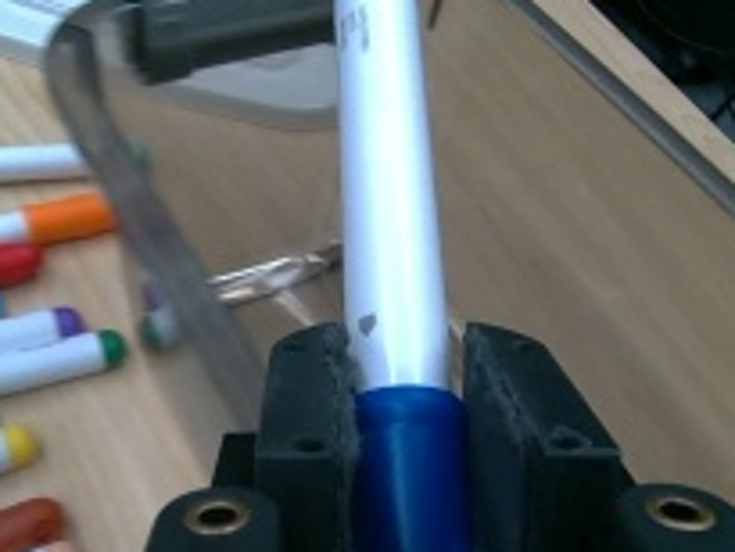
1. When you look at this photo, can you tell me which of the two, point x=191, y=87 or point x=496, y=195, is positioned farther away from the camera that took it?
point x=496, y=195
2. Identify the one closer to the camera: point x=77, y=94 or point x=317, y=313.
point x=77, y=94
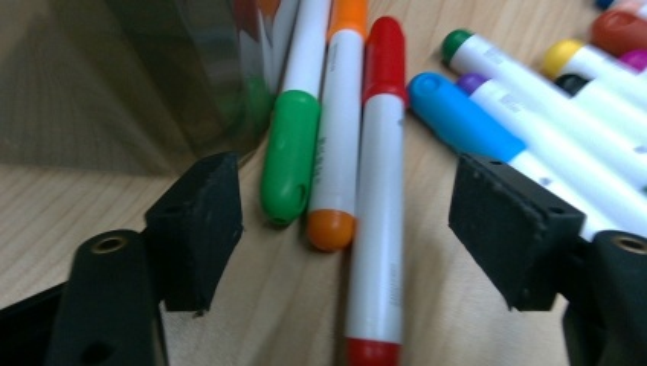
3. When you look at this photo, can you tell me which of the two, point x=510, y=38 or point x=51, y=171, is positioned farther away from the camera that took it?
point x=510, y=38
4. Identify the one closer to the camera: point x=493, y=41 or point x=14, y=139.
point x=14, y=139
